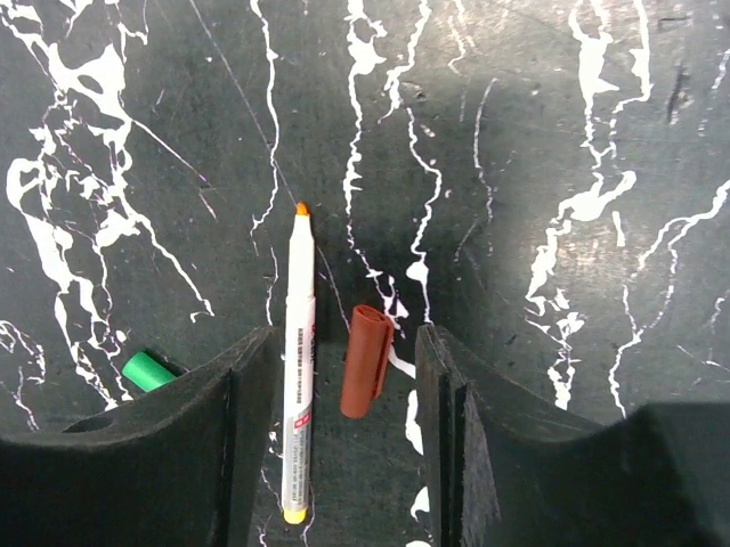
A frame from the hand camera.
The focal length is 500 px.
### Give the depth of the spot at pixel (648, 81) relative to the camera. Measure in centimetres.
13.5 centimetres

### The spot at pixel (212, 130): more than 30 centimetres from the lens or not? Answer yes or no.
no

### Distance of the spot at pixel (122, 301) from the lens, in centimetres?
19.3 centimetres

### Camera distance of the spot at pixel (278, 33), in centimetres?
15.0 centimetres

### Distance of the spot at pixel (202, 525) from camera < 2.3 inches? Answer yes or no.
no

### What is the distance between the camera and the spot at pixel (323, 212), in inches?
6.5 inches

